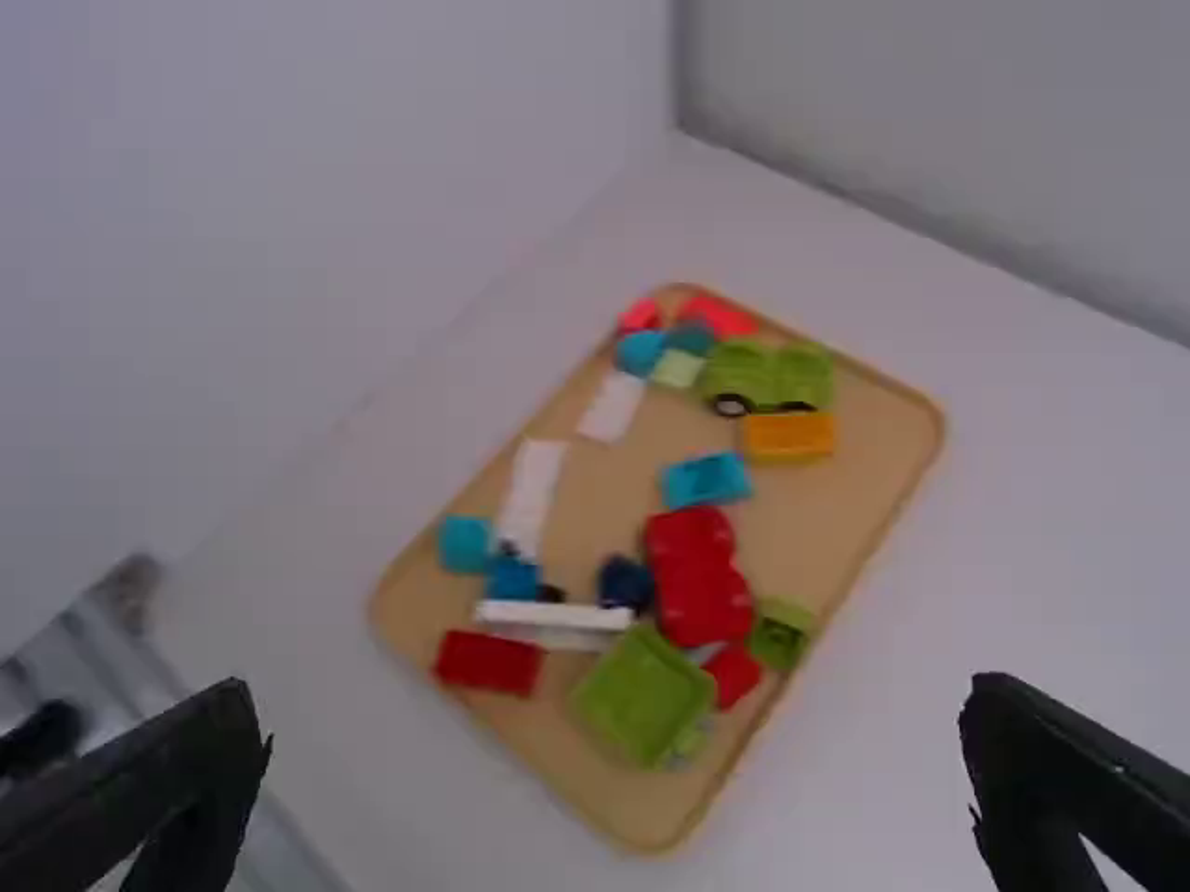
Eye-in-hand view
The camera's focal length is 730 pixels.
(1) Could you tell me whether the green block @ 646,697 would fit into a gap 2 inches wide?
Solution: No
(2) How wide should I open the fingers to get around the orange-yellow block @ 791,435? Measure in inches. Leave out the unit.
Solution: 1.4
(3) Longest visible extent of the orange-yellow block @ 791,435? Measure in inches. Leave out the unit.
Solution: 2.6
(4) What's the as-the-crow-flies distance from the tan tray @ 815,519 to the green block @ 646,697? Measure in inches. Leave out the unit.
Solution: 7.0
(5) Can you see whether the green block @ 646,697 or the blue block @ 716,478 is farther from the camera?
Solution: blue block
(6) I'd like the distance from the camera to the orange-yellow block @ 791,435. Measure in inches. Leave out the unit.
Solution: 20.7
